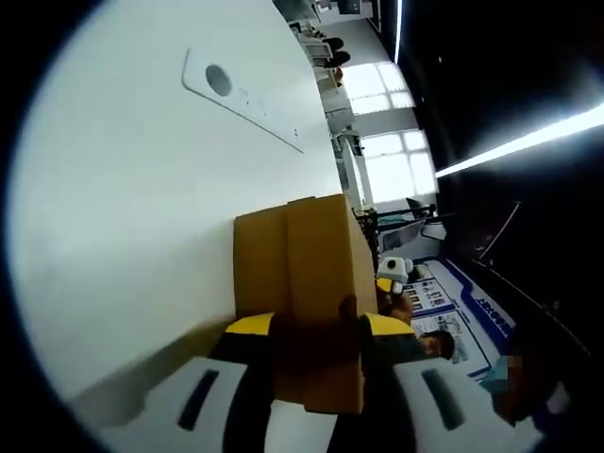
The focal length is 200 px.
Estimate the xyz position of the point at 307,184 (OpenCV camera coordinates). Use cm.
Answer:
(-1.8, -10.4, 42.7)

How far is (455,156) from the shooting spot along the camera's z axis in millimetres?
3096

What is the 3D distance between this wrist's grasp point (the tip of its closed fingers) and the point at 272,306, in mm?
37

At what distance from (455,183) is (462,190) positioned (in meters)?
0.289

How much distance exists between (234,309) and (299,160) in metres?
0.332

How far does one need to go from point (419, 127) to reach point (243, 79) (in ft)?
16.549

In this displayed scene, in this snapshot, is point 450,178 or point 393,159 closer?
point 450,178

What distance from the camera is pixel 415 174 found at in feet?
13.567

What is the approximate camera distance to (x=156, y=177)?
0.101 m

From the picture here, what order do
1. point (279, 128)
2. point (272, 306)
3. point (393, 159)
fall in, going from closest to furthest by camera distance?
point (272, 306), point (279, 128), point (393, 159)

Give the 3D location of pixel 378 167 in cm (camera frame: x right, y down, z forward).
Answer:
(146.6, -148.8, 426.6)

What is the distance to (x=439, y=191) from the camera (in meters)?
4.071

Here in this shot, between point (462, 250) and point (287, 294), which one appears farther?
point (462, 250)

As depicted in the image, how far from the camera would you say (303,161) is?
425mm

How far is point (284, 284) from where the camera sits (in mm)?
145

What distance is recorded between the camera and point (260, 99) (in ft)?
0.859

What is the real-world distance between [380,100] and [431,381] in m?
5.244

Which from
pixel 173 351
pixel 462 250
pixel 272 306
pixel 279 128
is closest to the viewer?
pixel 173 351

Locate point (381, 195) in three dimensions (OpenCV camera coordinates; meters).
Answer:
(1.539, -0.836, 4.389)

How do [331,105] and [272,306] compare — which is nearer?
[272,306]

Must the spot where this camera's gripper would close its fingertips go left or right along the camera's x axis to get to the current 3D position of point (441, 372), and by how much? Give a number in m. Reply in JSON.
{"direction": "right", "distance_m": 0.052}

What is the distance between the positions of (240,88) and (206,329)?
0.286 meters

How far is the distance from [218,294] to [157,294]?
60 mm

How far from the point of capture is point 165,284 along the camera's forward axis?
101 mm

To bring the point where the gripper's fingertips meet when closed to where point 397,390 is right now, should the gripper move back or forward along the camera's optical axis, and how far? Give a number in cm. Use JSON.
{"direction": "back", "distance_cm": 7.5}

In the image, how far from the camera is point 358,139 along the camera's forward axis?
3.935m

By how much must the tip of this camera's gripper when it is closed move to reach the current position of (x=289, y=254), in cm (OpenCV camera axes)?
(-1.5, -3.5, 0.7)
